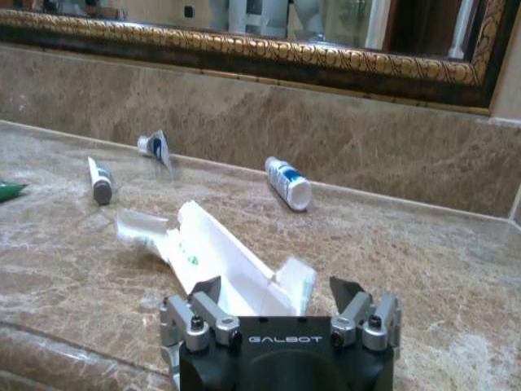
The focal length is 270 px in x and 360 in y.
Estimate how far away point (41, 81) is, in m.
0.571
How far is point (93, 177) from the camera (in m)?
0.358
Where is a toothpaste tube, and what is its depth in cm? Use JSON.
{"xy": [99, 180], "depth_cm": 34.5}
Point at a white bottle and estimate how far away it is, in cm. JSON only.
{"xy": [288, 183], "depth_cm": 38.1}
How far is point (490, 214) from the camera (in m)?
0.440
